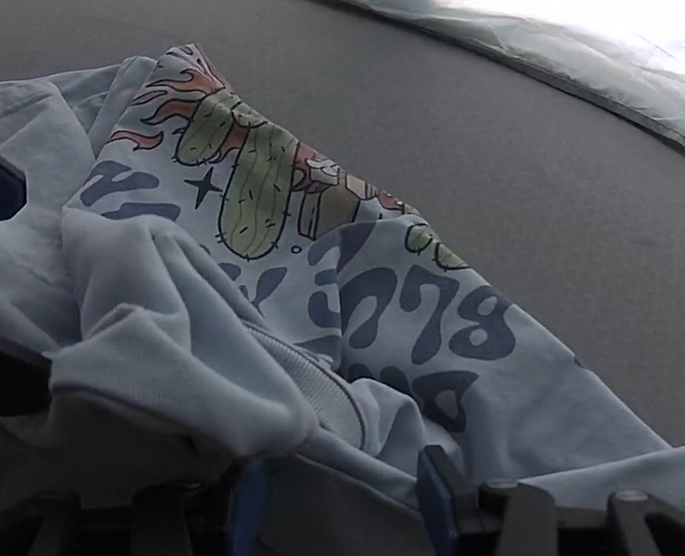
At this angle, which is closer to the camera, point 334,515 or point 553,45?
point 334,515

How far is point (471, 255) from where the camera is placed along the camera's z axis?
1.113 ft

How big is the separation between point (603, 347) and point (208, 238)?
0.721 ft

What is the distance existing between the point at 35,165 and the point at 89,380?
24.7 centimetres

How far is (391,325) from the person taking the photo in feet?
0.853

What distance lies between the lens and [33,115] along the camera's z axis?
308 mm

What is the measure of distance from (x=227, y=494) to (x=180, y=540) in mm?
19

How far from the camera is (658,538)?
0.246 ft

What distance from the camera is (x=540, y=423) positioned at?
22.6 centimetres

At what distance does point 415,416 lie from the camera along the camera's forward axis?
0.189 m

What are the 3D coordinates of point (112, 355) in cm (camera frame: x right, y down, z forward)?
(-3.5, 1.2, 8.6)

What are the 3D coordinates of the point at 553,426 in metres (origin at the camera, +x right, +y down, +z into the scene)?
(0.086, 0.060, 0.225)

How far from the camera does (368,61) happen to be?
1.635ft

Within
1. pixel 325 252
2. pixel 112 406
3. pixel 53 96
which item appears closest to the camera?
pixel 112 406

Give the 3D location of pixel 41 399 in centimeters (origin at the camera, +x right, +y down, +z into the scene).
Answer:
(-6.0, 2.3, 10.5)

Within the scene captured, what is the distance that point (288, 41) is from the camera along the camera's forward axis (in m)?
0.508

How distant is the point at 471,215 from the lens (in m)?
0.365

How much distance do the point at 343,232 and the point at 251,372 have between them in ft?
0.632

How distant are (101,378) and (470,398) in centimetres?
17.3

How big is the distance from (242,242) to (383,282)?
0.078 meters

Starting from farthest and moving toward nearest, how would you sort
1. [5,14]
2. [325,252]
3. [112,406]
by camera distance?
[5,14] → [325,252] → [112,406]

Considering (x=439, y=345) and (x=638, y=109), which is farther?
(x=638, y=109)

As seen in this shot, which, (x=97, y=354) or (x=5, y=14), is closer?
(x=97, y=354)
